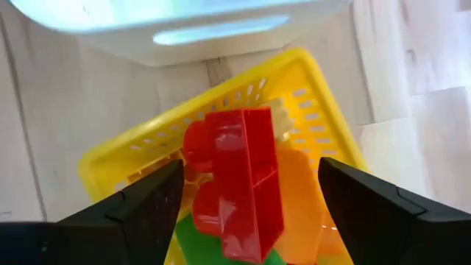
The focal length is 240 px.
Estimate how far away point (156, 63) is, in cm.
14.7
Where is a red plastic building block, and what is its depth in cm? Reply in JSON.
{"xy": [238, 213], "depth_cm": 9.6}
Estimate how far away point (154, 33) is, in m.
0.088
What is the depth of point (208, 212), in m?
0.103
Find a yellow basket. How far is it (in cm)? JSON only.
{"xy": [287, 78], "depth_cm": 12.3}
